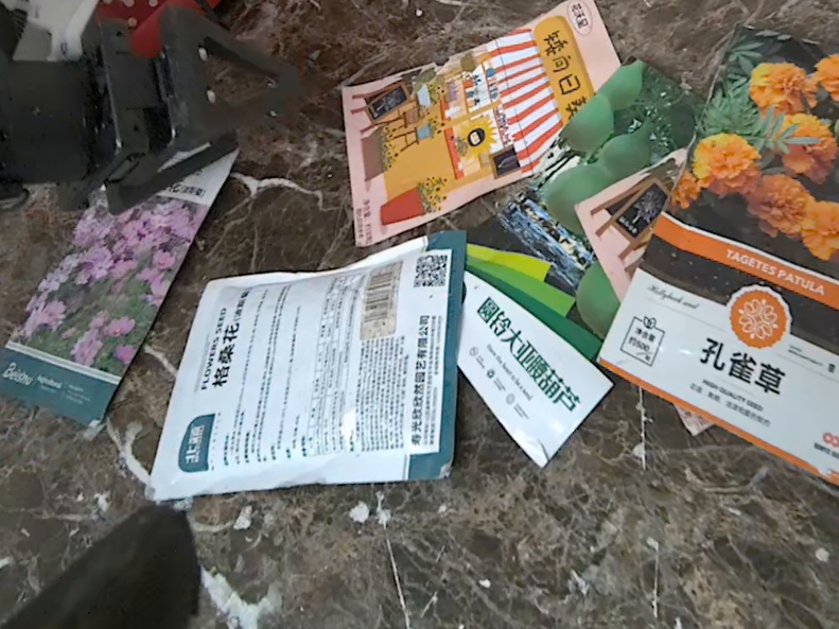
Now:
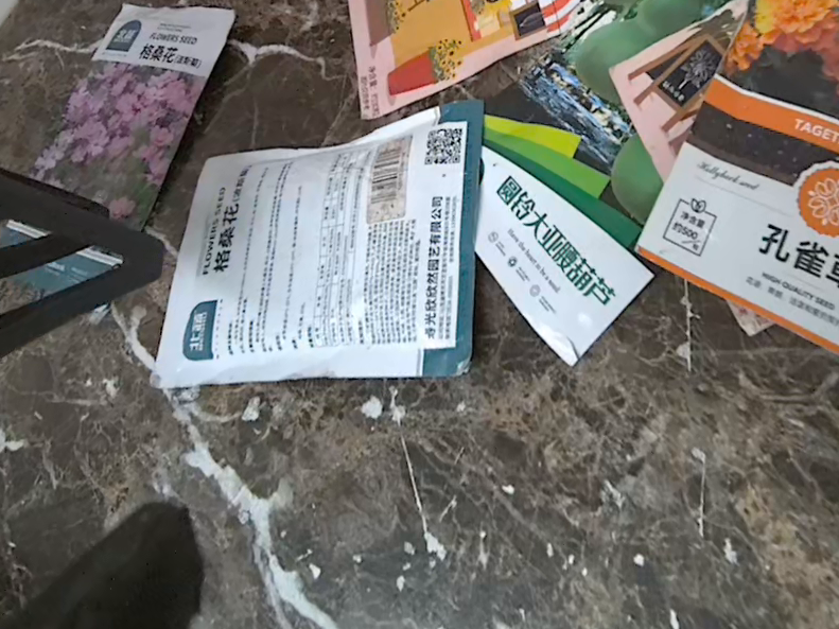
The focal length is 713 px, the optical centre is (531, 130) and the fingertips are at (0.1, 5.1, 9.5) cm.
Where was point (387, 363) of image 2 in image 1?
[375, 469]
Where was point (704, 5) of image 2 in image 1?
[653, 154]
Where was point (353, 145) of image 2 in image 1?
[348, 270]
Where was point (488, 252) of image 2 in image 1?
[469, 366]
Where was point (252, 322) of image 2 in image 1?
[249, 434]
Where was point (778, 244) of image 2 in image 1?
[715, 355]
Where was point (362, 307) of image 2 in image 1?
[353, 417]
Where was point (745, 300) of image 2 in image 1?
[689, 404]
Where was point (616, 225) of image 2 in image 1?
[581, 340]
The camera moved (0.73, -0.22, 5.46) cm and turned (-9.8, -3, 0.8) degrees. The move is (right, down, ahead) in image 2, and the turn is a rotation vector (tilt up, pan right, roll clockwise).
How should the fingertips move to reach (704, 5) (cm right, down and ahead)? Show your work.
Same point in image 1: (653, 154)
Lens distortion: small, but non-square pixels can throw off triangulation
Estimated depth ≈ 30.5 cm
Right of the camera ≈ 7.4 cm
Down from the camera ≈ -5.0 cm
Offset = (right, down, depth) − fingertips = (7.4, -5.0, 30.5) − (0.1, 5.1, 9.5) = (7.3, -10.1, 21.0) cm
Between the fingers? no
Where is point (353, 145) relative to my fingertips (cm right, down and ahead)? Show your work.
Same point in image 1: (348, 270)
Lens distortion: small
Without the rotation = (348, 270) rotated by (9.8, 3, -0.8) degrees = (391, 148)
Shift in x = 391 − 353 = 38 px
Pixels from centre = 391 − 531 = -140 px
Depth = (focal length × move right − pixels from centre × move ahead) ÷ shift = (713 × 0.73 − (-140) × 5.46) ÷ 38 = (520.49 − (-764.4)) ÷ 38 = 1284.89 ÷ 38 = 33.8 cm
Right of the camera = (x − centre x) × depth ÷ focal length = (353 − 531) × 33.8 ÷ 713 = -8.4 cm
Down from the camera = (y − centre y) × depth ÷ focal length = (145 − 130) × 33.8 ÷ 713 = 0.7 cm
Offset = (right, down, depth) − fingertips = (-8.4, 0.7, 33.8) − (0.1, 5.1, 9.5) = (-8.5, -4.4, 24.3) cm
Between the fingers? no
